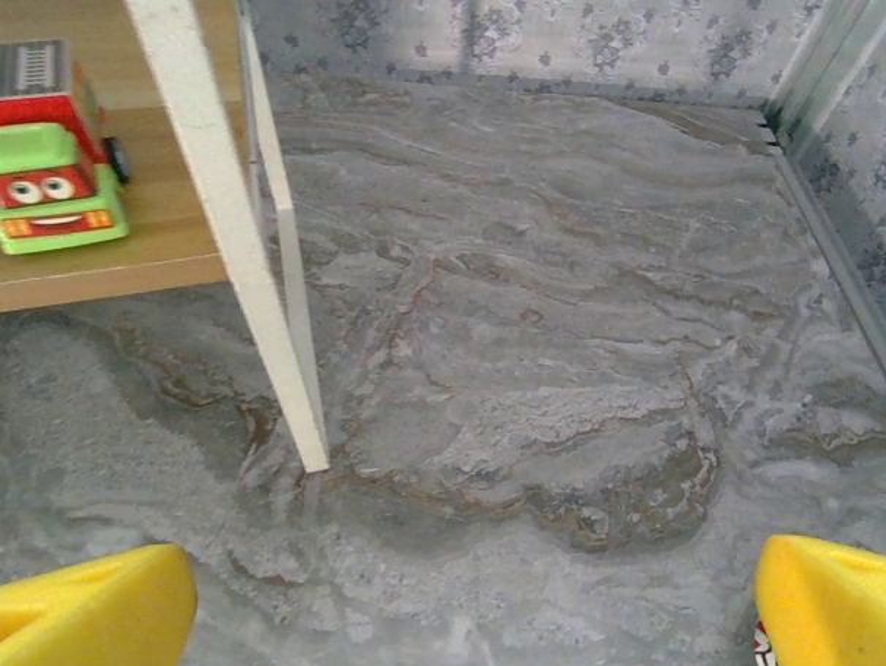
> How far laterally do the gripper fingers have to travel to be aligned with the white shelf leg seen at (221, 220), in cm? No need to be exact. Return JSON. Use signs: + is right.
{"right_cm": -7}
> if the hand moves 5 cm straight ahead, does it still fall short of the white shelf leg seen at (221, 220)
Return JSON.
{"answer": true}
